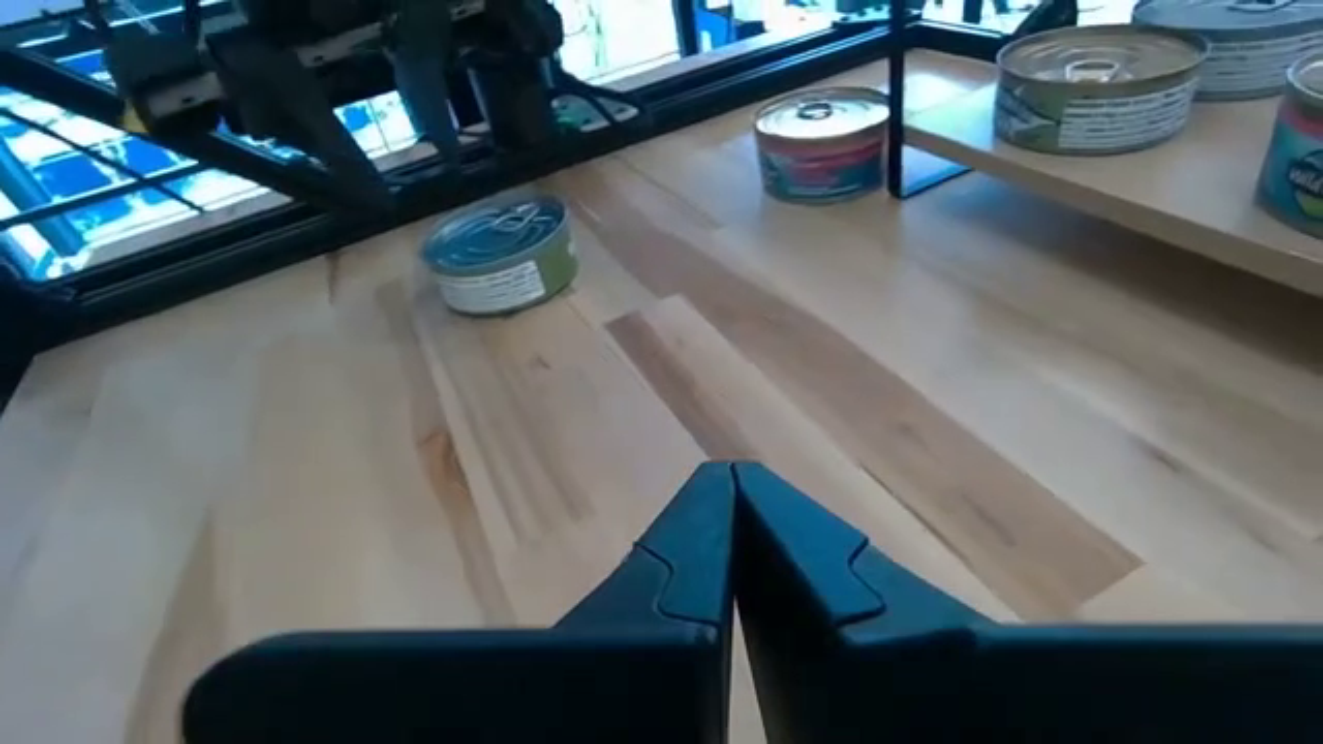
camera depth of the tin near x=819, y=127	0.392 meters
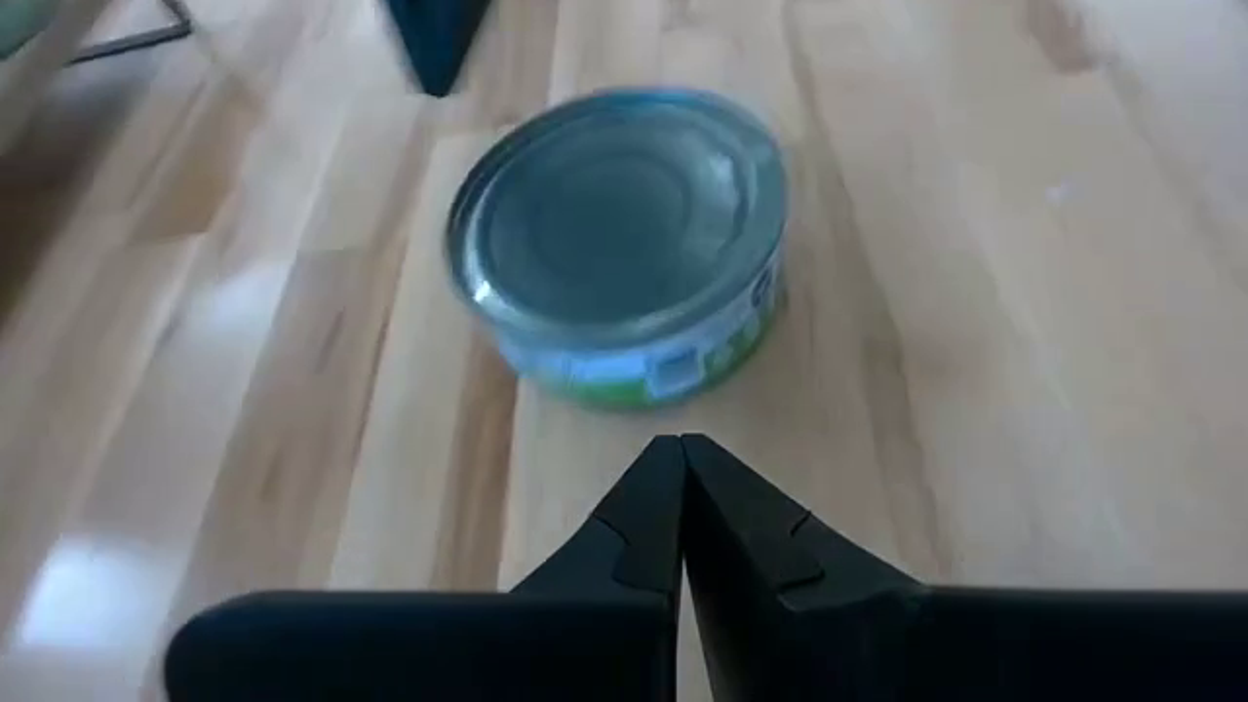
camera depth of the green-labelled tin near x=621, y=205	0.155 meters
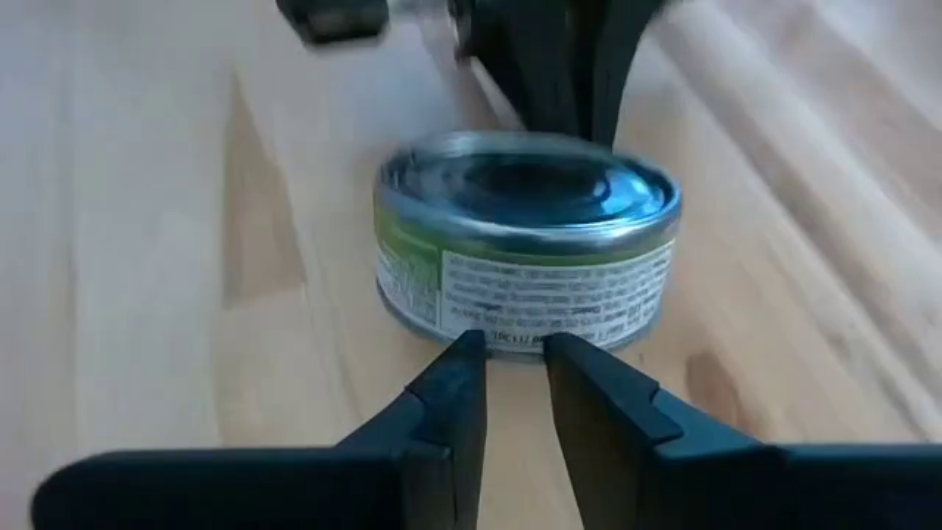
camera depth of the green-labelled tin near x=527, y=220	0.108 meters
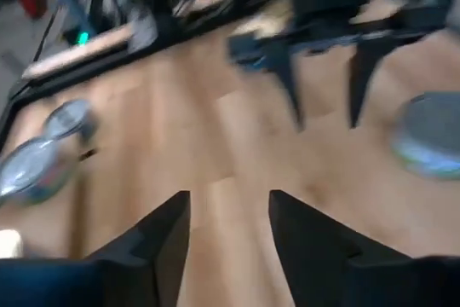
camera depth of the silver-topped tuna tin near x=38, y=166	0.323 meters
